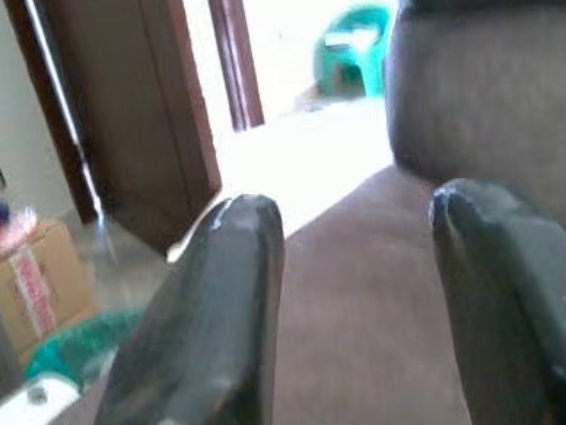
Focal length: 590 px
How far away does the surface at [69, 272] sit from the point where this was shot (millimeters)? Close to 1136 mm.
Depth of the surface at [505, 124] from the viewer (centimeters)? That's 60.5 cm.
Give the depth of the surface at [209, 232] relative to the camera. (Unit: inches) About 3.0 in.
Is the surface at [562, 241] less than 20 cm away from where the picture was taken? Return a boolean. true
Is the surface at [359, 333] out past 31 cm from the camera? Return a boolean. true
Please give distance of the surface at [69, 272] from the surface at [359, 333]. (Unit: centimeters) Around 83.3 cm, point to point.
